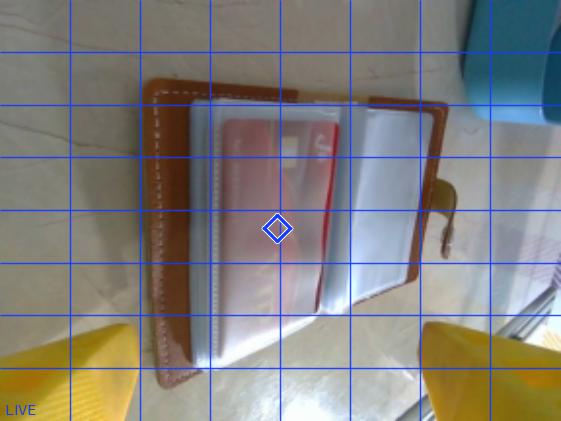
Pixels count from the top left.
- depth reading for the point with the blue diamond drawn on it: 12.6 cm
